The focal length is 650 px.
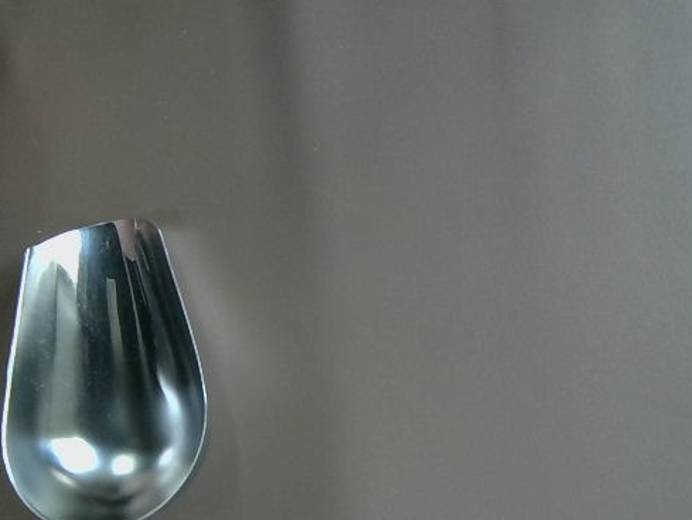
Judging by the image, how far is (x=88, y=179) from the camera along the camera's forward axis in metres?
0.348

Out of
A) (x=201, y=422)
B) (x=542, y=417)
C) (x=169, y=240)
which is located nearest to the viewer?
(x=201, y=422)

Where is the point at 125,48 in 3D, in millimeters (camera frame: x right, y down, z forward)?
(-115, -110, 350)

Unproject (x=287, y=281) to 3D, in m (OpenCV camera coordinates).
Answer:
(-0.030, 0.011, 0.336)

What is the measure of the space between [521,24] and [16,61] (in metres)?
0.264

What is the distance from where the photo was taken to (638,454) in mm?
314

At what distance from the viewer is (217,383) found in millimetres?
336

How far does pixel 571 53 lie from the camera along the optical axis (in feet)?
1.077

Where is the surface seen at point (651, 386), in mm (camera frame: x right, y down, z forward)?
(151, 62, 315)

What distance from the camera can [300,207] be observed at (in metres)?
0.337

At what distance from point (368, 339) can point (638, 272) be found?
0.454ft

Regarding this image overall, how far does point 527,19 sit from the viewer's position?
331 mm

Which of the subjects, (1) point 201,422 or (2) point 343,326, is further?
(2) point 343,326

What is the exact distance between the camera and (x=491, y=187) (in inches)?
12.93

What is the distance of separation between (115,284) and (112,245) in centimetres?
2.0

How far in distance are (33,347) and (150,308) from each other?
0.189 ft

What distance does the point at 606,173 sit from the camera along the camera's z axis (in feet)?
1.060

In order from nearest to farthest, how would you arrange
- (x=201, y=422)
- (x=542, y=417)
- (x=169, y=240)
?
1. (x=201, y=422)
2. (x=542, y=417)
3. (x=169, y=240)

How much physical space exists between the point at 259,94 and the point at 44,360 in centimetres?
16.8

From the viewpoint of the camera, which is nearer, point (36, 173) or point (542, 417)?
point (542, 417)

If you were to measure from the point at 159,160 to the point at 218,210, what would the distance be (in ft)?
0.133

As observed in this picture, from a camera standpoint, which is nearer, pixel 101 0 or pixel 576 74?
pixel 576 74

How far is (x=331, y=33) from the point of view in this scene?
0.341m
